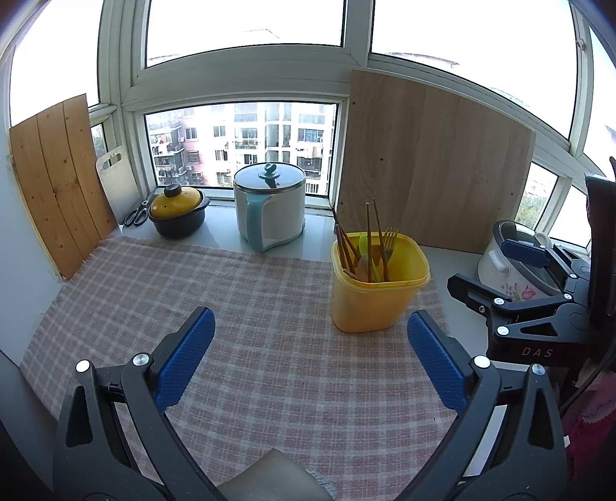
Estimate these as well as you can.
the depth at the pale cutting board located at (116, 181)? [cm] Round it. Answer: 55
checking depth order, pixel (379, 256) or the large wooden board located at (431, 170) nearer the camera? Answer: pixel (379, 256)
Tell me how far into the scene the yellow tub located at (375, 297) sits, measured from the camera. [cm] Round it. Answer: 31
